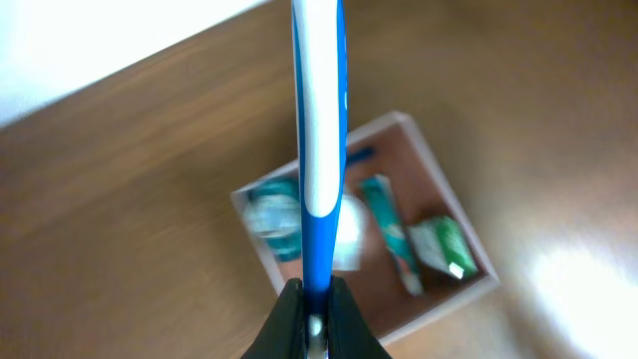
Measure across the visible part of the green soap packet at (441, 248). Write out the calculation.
True size ~ 5.8 cm
Endpoints: (429, 219), (453, 275)
Size in the image = sqrt((453 - 429)**2 + (275 - 219)**2) = 61 px
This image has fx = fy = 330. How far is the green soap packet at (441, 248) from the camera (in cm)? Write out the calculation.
Distance = focal length * true size / size in the image = 330 * 5.8 / 61 = 31.4 cm
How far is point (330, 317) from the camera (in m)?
0.07
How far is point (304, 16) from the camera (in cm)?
6.0
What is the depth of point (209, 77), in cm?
44.4
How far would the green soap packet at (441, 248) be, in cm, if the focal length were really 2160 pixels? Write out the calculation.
Distance = focal length * true size / size in the image = 2160 * 5.8 / 61 = 205.4 cm
